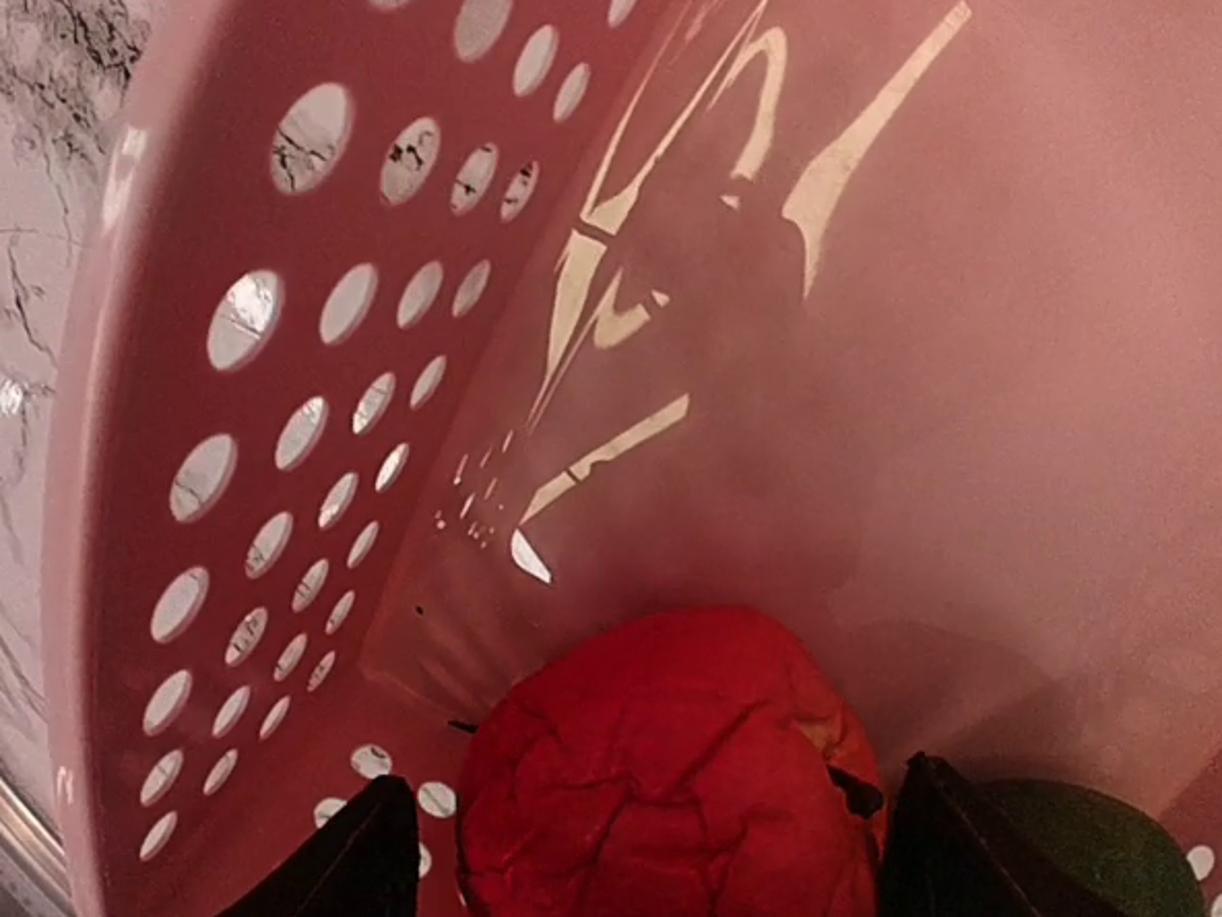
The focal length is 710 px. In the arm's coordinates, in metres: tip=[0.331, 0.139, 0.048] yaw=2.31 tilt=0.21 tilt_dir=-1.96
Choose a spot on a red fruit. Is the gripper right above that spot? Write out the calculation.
Red fruit: at (653, 806)
Going straight down, the gripper lands at: (651, 814)
Offset right in the image ≈ 0.001 m
Offset up in the image ≈ 0.014 m
Image right, in the arm's axes = (cos(yaw), sin(yaw)) = (cos(2.31), sin(2.31)) = (-0.674, 0.739)
Image up, in the arm's axes = (-sin(yaw), cos(yaw)) = (-0.739, -0.674)
Move = offset right × image right + offset up × image up = 0.001 × (-0.674, 0.739) + 0.014 × (-0.739, -0.674) = (-0.011, -0.009) m
New position = tip + move = (0.331, 0.139) + (-0.011, -0.009) = (0.320, 0.130) m
Length of the move = √((-0.011)² + (-0.009)²) = 0.014 m
Lined up (within 0.02 m)? 0.014 < 0.02, so yes
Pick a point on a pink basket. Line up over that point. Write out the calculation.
Pink basket: at (529, 306)
Going straight down, the gripper lands at: (651, 814)
Offset right in the image ≈ -0.022 m
Offset up in the image ≈ 0.068 m
Image right, in the arm's axes = (cos(yaw), sin(yaw)) = (cos(2.31), sin(2.31)) = (-0.674, 0.739)
Image up, in the arm's axes = (-sin(yaw), cos(yaw)) = (-0.739, -0.674)
Move = offset right × image right + offset up × image up = -0.022 × (-0.674, 0.739) + 0.068 × (-0.739, -0.674) = (-0.035, -0.062) m
New position = tip + move = (0.331, 0.139) + (-0.035, -0.062) = (0.296, 0.077) m
Length of the move = √((-0.035)² + (-0.062)²) = 0.071 m
Lined up before moving (within 0.02 m)? 0.071 ≥ 0.02, so no
